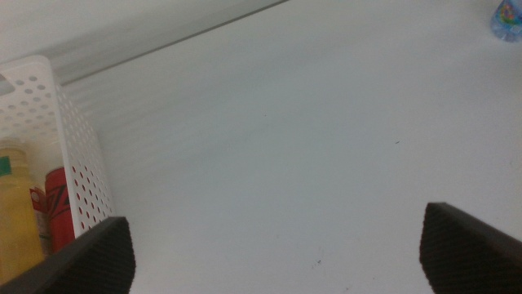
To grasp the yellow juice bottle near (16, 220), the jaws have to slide left.
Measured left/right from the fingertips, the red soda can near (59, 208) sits 22.6 cm to the left.
